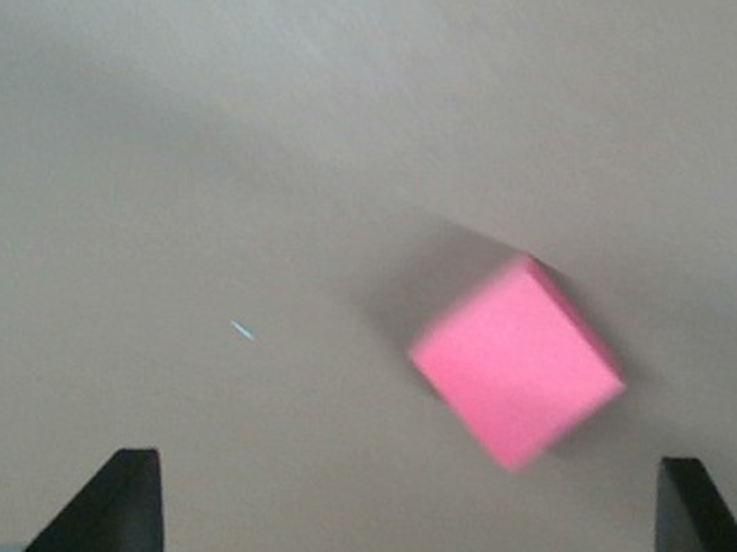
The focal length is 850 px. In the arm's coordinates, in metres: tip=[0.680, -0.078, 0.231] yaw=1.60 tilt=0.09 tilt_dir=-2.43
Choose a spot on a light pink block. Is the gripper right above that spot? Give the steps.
Light pink block: pixel (511, 357)
Going straight down, the gripper lands at: (464, 327)
Gap right in the picture: about 0.020 m
Gap up in the picture: about -0.012 m
Picture right, in the arm's axes = (cos(yaw), sin(yaw)) = (cos(1.60), sin(1.60)) = (-0.029, 1.000)
Picture up, in the arm's axes = (-sin(yaw), cos(yaw)) = (-1.000, -0.029)
Move = gap right * picture right + gap up * picture up = 0.020 * (-0.029, 1.000) + (-0.012) * (-1.000, -0.029) = (0.011, 0.020) m
Goal = tip + move = (0.680, -0.078) + (0.011, 0.020) = (0.691, -0.058) m
Distance to move = sqrt(0.011^2 + 0.020^2) = 0.023 m
Lined up (within 0.02 m)? 0.023 >= 0.02, so no
